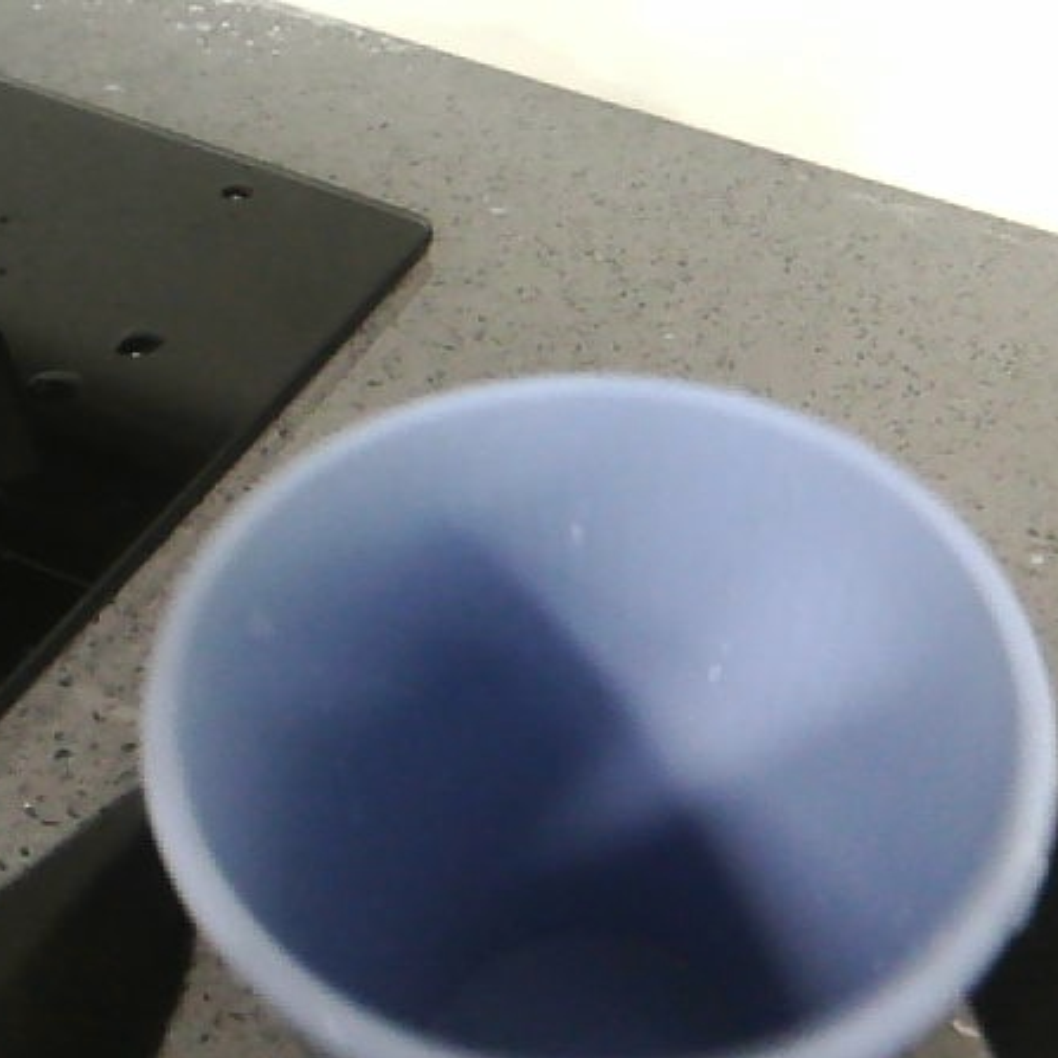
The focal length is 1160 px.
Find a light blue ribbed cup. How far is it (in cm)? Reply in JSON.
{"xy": [604, 758], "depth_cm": 15.1}
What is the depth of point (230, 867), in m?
0.09
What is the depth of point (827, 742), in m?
0.12
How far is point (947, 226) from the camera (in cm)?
37.7
